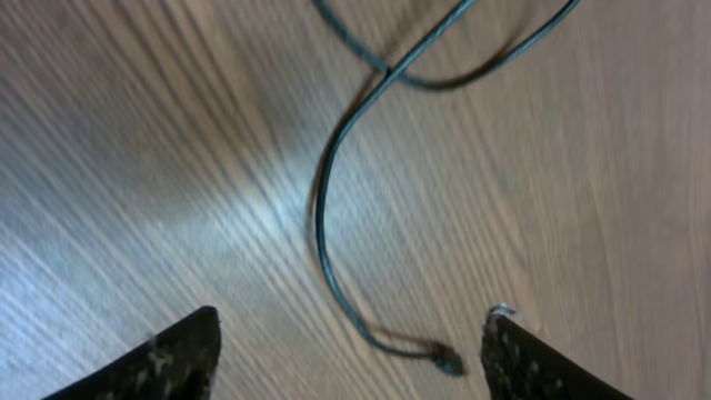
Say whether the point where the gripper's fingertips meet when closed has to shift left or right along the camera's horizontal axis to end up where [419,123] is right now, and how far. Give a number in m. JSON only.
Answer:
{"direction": "right", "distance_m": 0.036}

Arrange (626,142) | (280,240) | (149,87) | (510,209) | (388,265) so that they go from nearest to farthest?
(149,87)
(280,240)
(388,265)
(510,209)
(626,142)

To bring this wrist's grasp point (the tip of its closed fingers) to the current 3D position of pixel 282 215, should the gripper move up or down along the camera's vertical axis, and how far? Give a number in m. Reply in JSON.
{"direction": "up", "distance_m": 0.027}

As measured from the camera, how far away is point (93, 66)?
0.449 ft

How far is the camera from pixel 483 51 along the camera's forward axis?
207 millimetres

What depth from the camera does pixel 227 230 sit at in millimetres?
176

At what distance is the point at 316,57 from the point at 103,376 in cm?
14.8

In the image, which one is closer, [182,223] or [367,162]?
[182,223]

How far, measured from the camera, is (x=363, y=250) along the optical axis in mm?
212

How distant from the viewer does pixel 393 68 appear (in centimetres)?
18.8

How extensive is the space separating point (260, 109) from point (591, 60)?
227 millimetres

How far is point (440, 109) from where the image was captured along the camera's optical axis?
207mm

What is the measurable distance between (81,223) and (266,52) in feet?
0.35

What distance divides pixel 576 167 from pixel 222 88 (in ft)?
0.83

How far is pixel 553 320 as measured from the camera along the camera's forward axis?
31.8 centimetres

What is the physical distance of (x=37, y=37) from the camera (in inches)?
5.05

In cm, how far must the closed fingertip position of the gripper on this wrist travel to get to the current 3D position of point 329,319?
12.8

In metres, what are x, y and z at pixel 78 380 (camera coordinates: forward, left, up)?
(0.167, 0.130, -0.084)

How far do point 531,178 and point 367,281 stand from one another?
0.14 meters

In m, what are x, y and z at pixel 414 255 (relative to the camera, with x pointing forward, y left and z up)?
(0.230, -0.037, -0.034)

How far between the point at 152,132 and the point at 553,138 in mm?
246

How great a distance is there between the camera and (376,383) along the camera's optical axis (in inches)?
9.82

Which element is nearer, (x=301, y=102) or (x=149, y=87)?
(x=149, y=87)

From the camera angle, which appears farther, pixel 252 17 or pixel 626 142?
pixel 626 142

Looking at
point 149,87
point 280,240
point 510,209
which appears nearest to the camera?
point 149,87

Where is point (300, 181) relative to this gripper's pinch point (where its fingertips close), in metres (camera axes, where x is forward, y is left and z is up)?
(0.089, 0.028, 0.044)

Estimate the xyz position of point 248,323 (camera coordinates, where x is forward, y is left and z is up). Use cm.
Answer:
(19.6, 5.9, -6.7)
